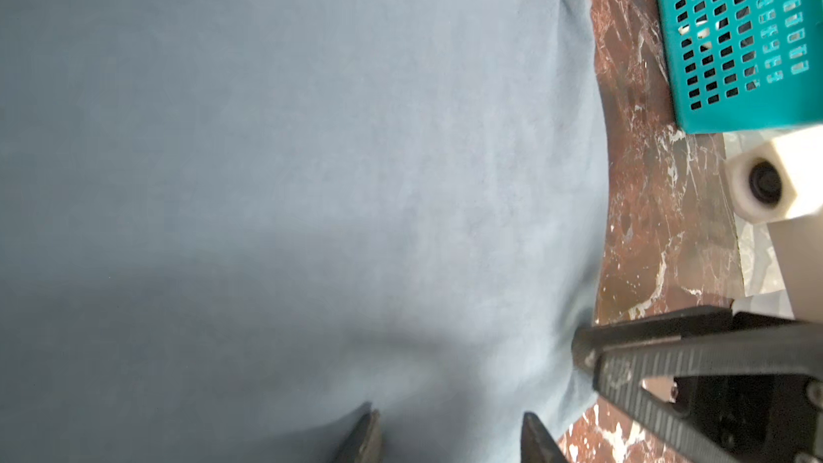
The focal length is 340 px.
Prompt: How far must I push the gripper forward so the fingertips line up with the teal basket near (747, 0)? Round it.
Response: 10 in

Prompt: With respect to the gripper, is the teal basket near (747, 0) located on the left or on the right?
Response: Right

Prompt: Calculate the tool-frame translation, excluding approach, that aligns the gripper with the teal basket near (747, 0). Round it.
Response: 9 in to the right / 5 in up

